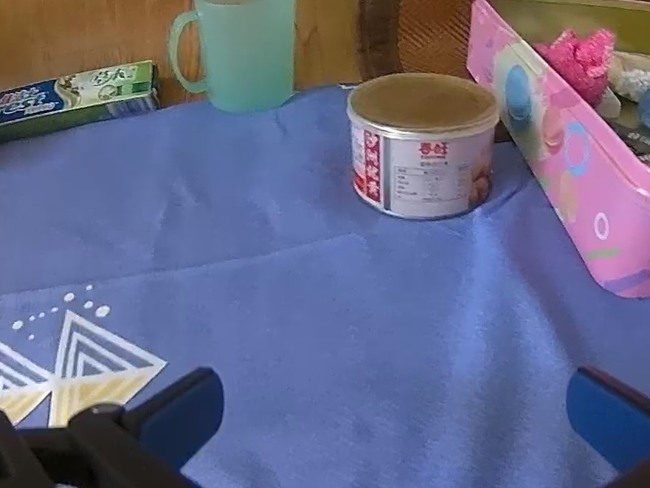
If the fluffy pink cloth at column 579, row 58 were slid straight up to the top edge of the photo, would it still be in the right half?
Answer: yes
For the part of the pink biscuit tin at column 648, row 232 to be deleted by the crop, which half of the frame should be trimmed off, left or right?
Answer: right
A crop window starts centred on the image; to move it farther from the pink biscuit tin at column 648, row 232, should it slide right or left?
Answer: left
Suppose a robot must pull the toothpaste box at column 112, row 91, not push it, so it ends up further off-centre in the image. Which side of the toothpaste box at column 112, row 91 should the gripper hold, left or right?
Answer: left
